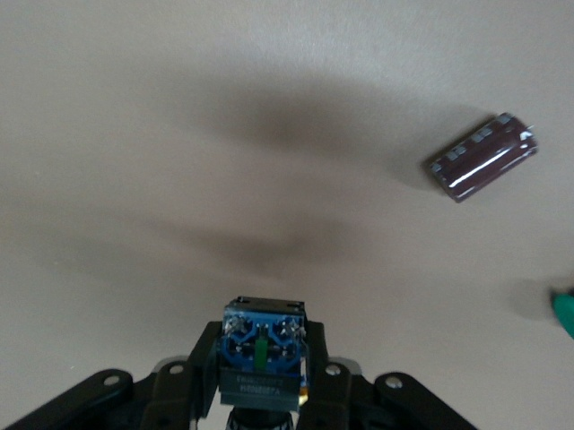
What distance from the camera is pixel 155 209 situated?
0.250 metres

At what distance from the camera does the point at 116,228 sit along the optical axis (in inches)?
10.20

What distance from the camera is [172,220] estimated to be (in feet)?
0.829

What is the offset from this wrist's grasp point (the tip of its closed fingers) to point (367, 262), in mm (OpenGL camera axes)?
(67, 27, -88)

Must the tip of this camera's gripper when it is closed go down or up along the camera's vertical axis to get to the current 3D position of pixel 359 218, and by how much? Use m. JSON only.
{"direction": "up", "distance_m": 0.059}

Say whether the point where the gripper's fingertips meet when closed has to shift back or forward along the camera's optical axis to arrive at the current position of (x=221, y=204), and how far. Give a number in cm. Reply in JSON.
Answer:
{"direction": "forward", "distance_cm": 8.1}

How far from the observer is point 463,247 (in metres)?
0.242

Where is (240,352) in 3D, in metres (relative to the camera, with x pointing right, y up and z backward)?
(-0.019, -0.053, -0.134)

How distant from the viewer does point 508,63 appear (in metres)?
0.197

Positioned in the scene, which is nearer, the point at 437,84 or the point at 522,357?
the point at 437,84

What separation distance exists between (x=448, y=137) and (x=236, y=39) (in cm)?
14.2

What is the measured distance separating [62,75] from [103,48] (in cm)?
3.5

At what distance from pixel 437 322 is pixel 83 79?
30.2cm

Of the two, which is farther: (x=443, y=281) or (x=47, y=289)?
(x=47, y=289)

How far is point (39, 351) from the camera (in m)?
0.314

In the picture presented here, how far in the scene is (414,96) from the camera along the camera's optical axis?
208mm

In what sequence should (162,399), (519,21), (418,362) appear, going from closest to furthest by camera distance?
(162,399) < (519,21) < (418,362)

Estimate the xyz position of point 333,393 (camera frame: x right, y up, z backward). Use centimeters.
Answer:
(1.3, -5.4, -10.4)

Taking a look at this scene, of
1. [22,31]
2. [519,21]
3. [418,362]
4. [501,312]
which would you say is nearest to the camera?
[519,21]

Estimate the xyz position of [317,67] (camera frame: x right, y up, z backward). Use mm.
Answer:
(17, 89, -206)

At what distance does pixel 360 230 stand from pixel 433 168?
6.4 cm

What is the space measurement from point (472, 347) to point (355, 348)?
0.300 feet

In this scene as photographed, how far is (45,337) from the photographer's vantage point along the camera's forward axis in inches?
12.07

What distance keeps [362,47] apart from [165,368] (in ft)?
0.628

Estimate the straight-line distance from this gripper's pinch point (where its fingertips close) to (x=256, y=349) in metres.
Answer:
0.032

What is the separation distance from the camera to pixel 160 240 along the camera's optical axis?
0.260 m

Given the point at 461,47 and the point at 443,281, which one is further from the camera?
the point at 443,281
